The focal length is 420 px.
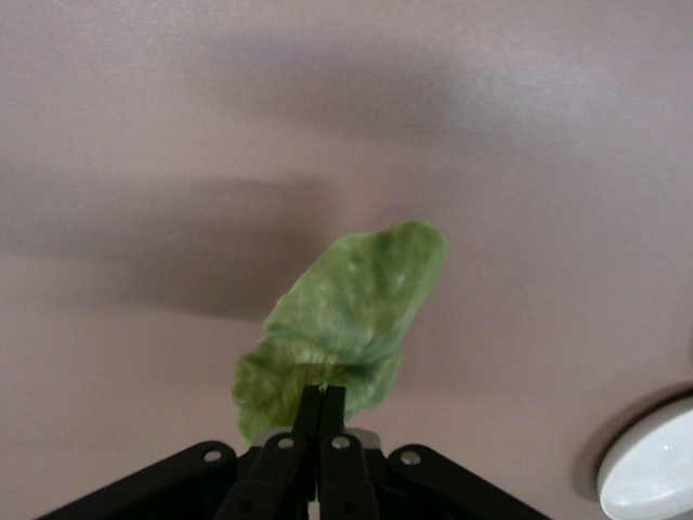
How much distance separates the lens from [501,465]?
1.393ft

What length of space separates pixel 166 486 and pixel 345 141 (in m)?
0.19

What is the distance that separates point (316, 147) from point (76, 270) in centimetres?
15.9

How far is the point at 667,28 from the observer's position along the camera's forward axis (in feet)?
0.80

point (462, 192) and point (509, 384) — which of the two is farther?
point (509, 384)

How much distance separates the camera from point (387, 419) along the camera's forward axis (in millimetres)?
358

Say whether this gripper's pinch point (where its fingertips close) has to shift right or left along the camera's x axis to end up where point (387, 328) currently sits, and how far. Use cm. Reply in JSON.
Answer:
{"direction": "right", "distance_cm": 2.5}

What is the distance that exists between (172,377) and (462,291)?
217 millimetres

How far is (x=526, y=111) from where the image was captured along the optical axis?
0.824 feet

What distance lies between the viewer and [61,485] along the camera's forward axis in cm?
32.5

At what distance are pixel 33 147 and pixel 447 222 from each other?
9.33 inches

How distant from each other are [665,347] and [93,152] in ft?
1.56

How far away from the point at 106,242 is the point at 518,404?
0.36m

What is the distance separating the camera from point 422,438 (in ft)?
1.25

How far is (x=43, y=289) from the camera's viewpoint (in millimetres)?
247

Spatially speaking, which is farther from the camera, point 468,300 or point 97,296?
point 468,300

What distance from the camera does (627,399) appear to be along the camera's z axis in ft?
1.35

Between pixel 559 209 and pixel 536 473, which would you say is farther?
pixel 536 473

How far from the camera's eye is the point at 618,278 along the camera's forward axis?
1.087 feet

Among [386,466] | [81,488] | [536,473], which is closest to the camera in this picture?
[386,466]

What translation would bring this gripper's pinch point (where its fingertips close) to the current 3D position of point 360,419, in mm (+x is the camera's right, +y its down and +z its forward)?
(19, 68, 188)

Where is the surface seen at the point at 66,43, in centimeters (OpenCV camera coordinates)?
(-13.2, -10.3, 19.4)

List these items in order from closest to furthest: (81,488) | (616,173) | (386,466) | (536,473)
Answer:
(386,466) → (616,173) → (81,488) → (536,473)

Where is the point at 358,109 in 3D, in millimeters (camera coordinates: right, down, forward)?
(5, -86, 232)

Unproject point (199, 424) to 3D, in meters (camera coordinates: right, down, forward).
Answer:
(-0.116, 0.123, 0.321)

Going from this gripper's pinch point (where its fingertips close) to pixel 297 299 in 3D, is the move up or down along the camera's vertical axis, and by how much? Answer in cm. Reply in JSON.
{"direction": "up", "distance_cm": 4.9}

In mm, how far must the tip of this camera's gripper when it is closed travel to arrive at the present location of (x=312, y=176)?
140
